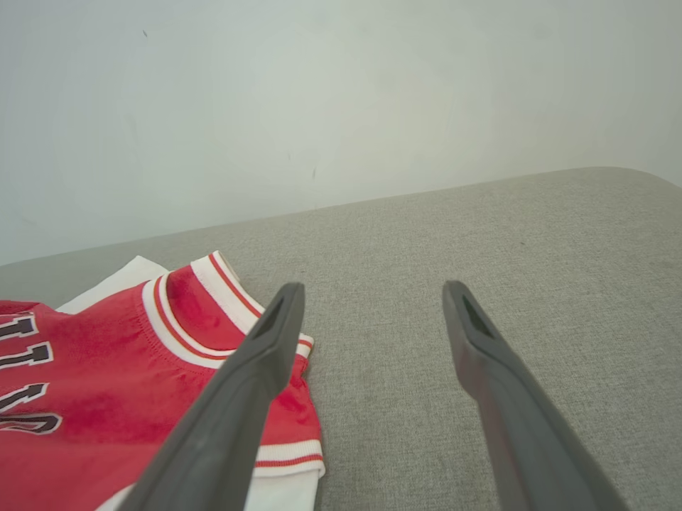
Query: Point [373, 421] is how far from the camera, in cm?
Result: 18.0 cm
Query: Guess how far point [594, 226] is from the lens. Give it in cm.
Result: 27.2 cm
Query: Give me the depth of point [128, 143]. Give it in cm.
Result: 57.9 cm
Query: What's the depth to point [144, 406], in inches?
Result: 8.1 in
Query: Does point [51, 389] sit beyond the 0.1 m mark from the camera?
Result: yes
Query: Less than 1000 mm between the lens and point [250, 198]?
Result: yes
